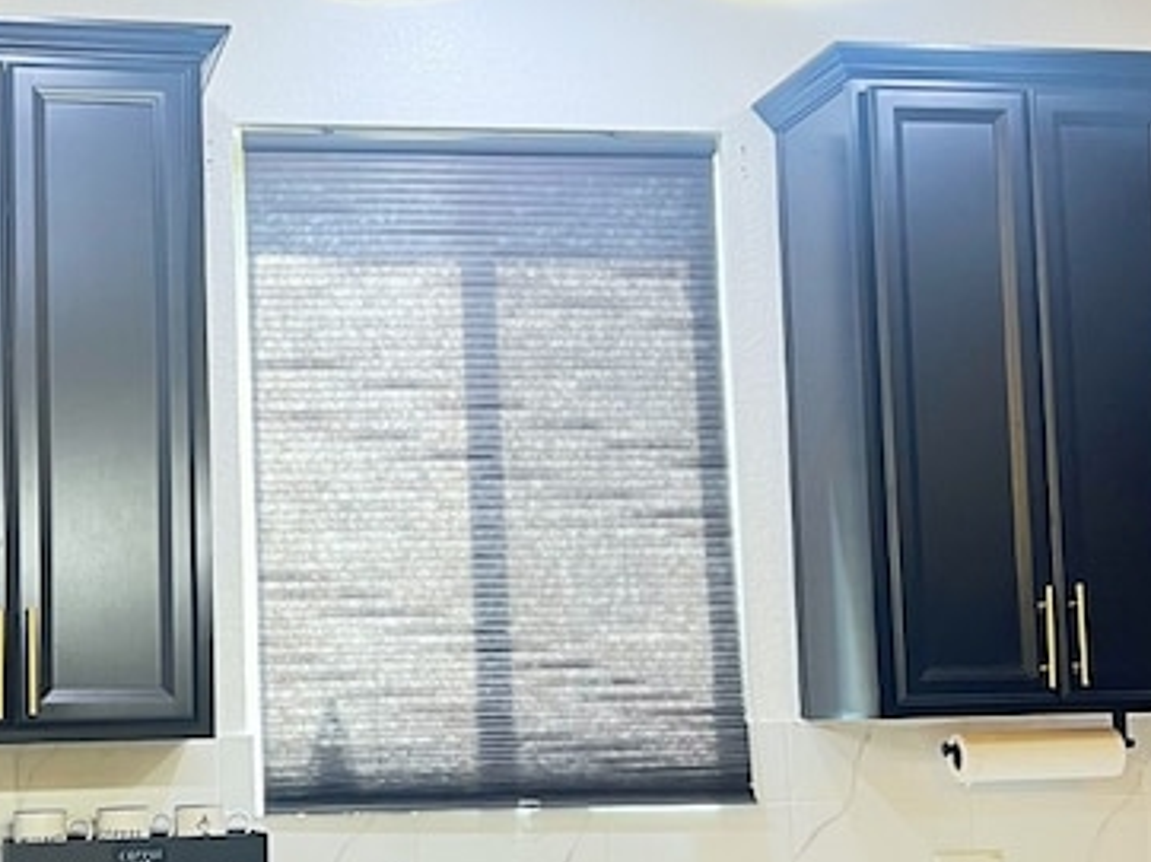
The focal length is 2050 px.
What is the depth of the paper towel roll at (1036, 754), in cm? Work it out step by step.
Opposite edges: (941, 755), (1131, 751)
Actual size: about 33.8 cm
Size in pixels = sqrt((1131 - 941)^2 + (755 - 751)^2) = 190 px
Depth = focal length * actual size / size in pixels = 2050 * 33.8 / 190 = 364.7 cm
